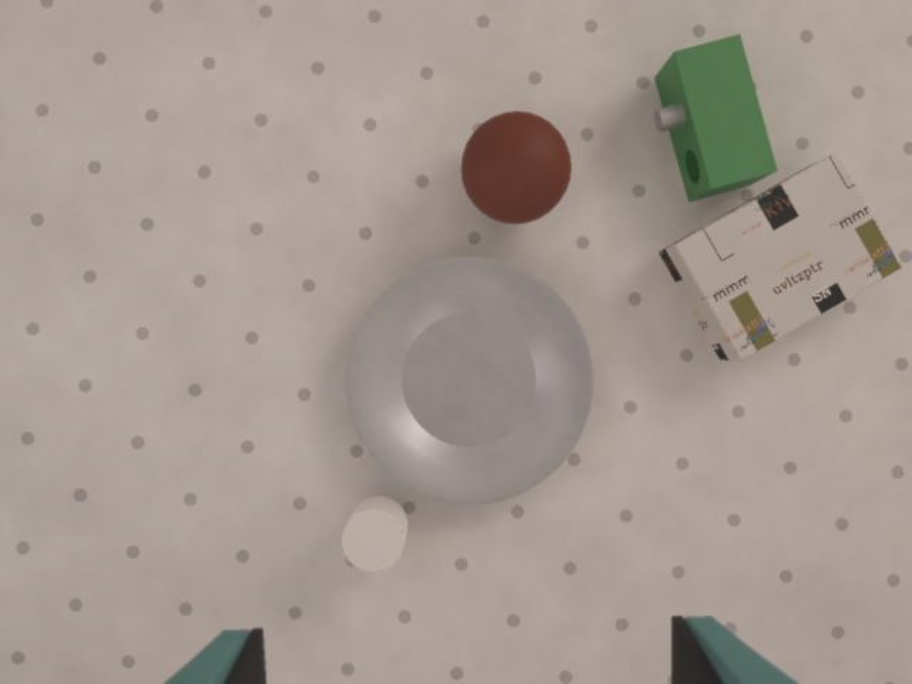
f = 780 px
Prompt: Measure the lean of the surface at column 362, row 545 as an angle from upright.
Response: 90°

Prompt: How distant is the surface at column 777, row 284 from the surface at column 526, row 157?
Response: 16.0 cm

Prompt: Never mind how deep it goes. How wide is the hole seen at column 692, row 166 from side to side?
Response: 2.0 cm

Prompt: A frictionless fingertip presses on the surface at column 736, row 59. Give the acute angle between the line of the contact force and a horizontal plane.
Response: 90°

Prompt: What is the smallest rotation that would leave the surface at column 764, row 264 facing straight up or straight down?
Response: 0°

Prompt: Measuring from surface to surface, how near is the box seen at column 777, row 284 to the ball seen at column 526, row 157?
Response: 6.8 cm

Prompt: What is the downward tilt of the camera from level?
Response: 89°

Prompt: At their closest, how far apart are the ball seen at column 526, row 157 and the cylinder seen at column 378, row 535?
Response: 17.4 cm

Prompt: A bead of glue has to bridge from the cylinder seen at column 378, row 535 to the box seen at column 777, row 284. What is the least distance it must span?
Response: 21.0 cm

